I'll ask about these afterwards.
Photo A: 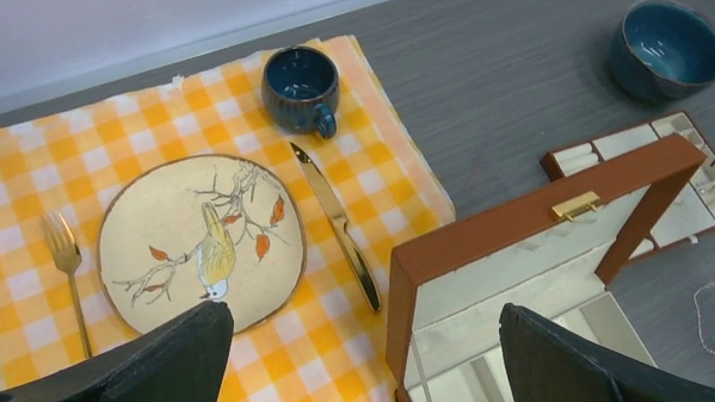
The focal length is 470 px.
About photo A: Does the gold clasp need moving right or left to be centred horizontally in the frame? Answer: left
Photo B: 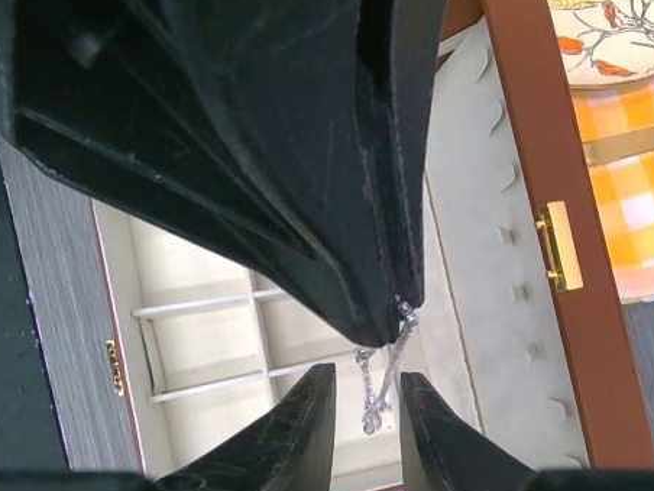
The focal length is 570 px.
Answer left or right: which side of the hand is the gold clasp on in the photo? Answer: right
